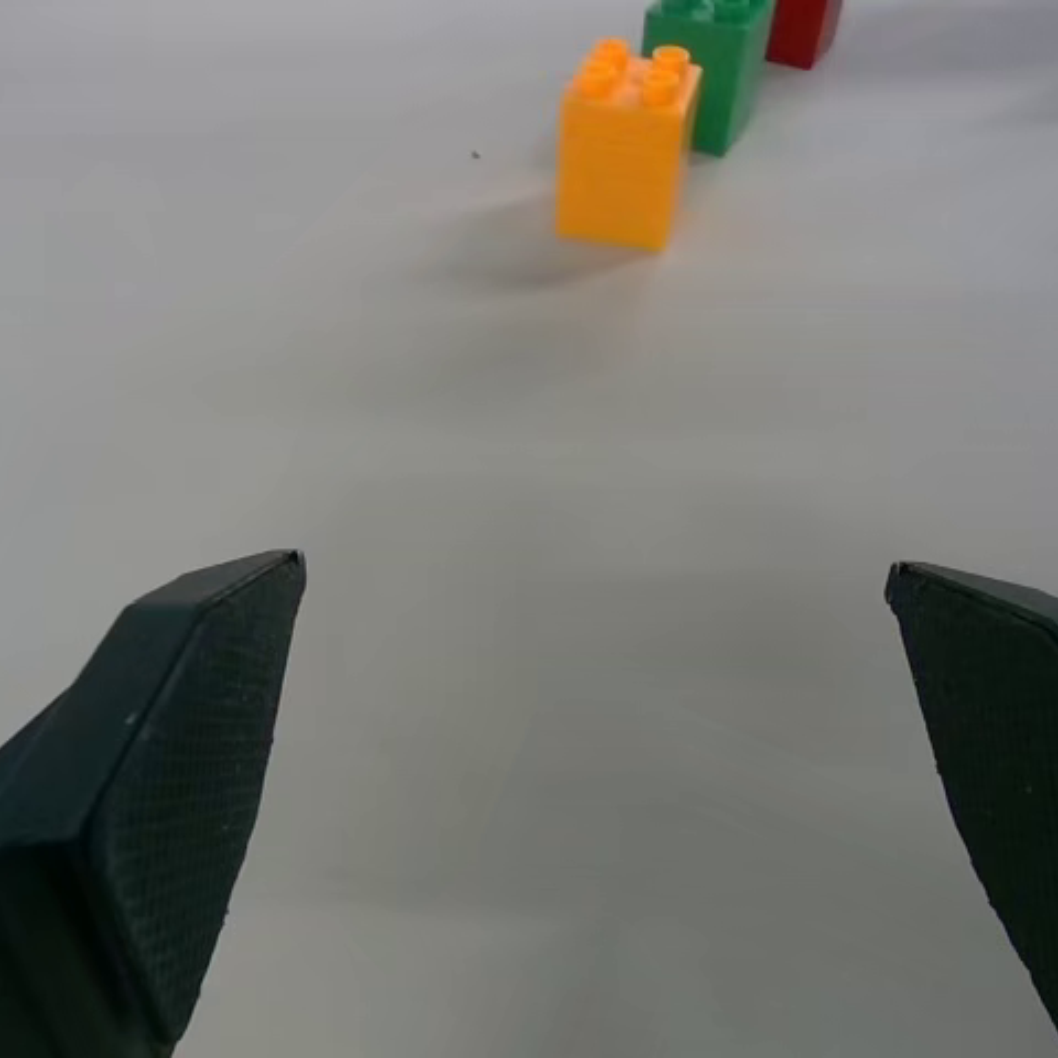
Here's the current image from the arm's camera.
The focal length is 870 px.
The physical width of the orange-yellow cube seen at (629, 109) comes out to 3 centimeters.
